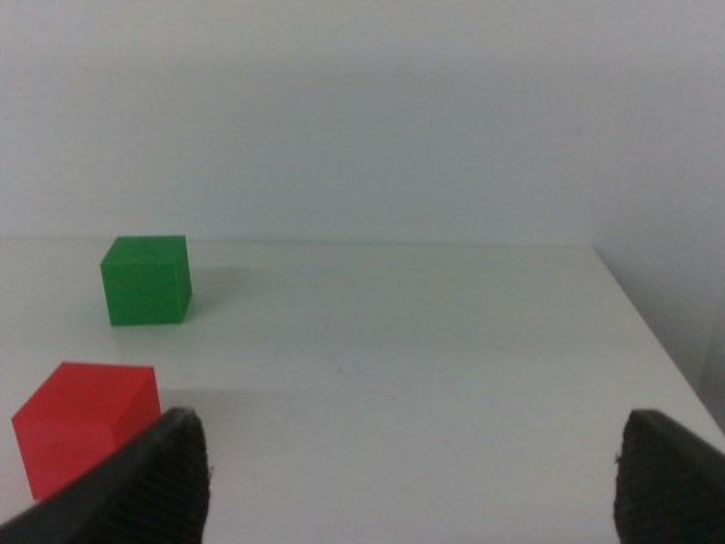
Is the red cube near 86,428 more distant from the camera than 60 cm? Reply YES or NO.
NO.
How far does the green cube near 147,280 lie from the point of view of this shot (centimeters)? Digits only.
50.0
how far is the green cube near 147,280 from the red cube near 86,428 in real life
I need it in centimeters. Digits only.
18.0
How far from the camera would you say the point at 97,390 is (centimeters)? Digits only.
35.8
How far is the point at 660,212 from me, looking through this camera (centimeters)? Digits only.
64.4
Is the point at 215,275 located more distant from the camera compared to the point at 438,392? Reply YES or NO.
YES.
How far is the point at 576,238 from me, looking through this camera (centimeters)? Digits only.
65.5
